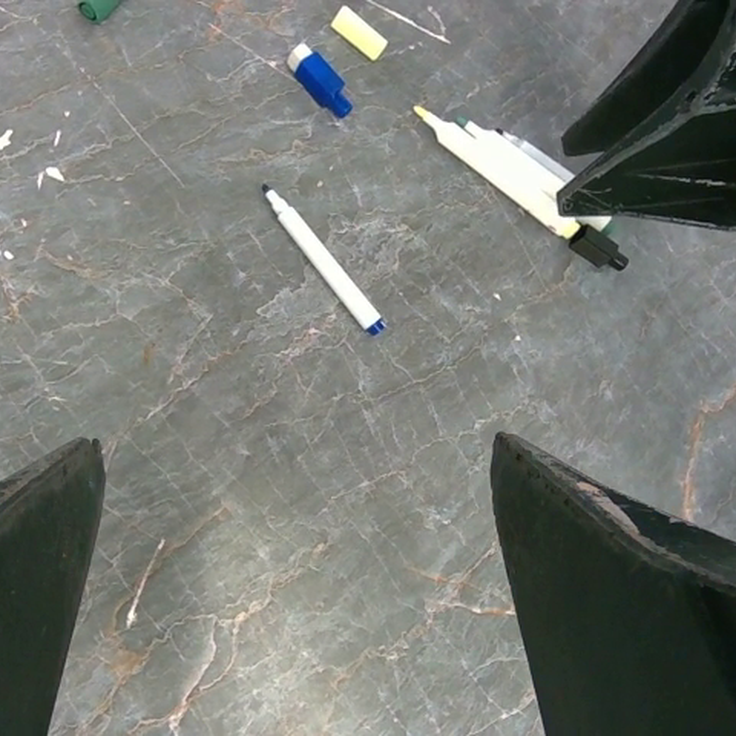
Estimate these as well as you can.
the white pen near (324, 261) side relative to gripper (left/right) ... Right
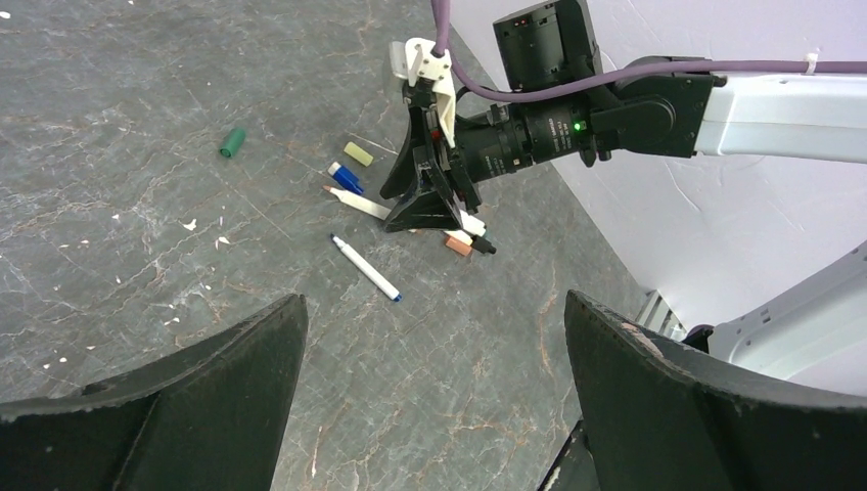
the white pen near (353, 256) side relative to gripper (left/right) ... Left
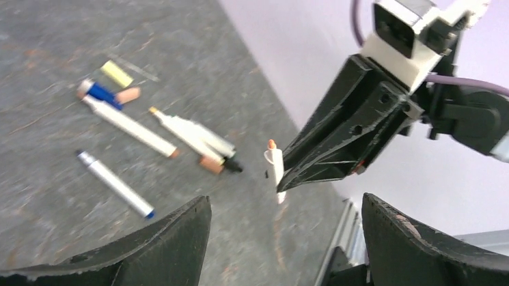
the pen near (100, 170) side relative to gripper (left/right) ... Left
